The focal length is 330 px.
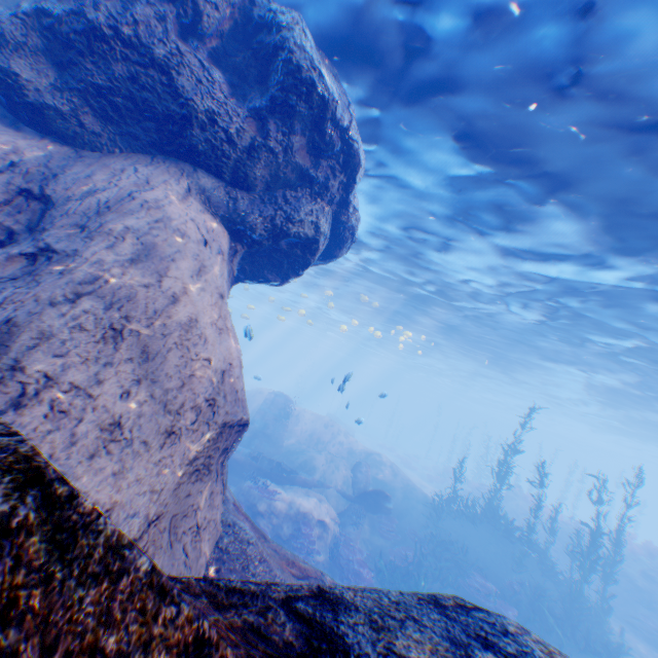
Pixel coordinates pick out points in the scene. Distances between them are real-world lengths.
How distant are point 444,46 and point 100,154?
256 inches

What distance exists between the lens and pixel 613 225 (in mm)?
8820

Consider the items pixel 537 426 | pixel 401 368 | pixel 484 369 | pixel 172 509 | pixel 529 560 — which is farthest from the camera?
pixel 537 426

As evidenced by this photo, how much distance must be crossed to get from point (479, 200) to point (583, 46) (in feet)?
15.0

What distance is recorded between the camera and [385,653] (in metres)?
1.45

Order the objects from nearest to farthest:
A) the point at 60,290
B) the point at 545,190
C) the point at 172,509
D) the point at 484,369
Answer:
1. the point at 60,290
2. the point at 172,509
3. the point at 545,190
4. the point at 484,369

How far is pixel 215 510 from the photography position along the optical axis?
4.93 meters

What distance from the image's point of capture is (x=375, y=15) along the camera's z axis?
6148 millimetres

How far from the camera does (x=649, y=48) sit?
5113 millimetres

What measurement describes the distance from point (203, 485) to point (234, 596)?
10.9 ft

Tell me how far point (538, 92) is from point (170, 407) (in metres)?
8.52

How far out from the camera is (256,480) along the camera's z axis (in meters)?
15.1

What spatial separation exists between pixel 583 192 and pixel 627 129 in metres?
1.96

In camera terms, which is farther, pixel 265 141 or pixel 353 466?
pixel 353 466

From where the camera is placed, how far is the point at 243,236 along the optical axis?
671 centimetres

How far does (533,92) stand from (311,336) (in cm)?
6727

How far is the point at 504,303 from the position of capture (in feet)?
53.7

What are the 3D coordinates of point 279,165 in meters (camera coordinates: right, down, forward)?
(-0.95, -3.13, 6.29)

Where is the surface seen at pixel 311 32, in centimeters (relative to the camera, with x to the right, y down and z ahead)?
(-38, -624, 692)

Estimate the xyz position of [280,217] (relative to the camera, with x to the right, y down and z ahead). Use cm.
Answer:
(-98, -224, 662)

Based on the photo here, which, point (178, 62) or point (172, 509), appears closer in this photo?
point (172, 509)

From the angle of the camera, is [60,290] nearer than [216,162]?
Yes

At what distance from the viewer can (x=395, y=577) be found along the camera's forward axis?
1375 cm
